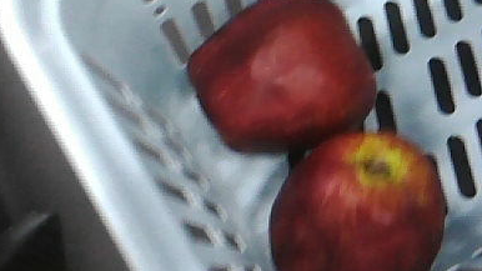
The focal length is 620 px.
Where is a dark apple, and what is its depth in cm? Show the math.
Location: (282, 79)
Endpoints: (208, 114), (355, 40)
Span in the image = sqrt((355 - 208)^2 + (114 - 40)^2) = 165 px
True span ≈ 7.7 cm
Distance from the camera = focal length * true span / span in the image = 620 * 7.7 / 165 = 28.9 cm
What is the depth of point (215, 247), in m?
0.222
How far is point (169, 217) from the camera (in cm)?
18.0
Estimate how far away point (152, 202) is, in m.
0.181
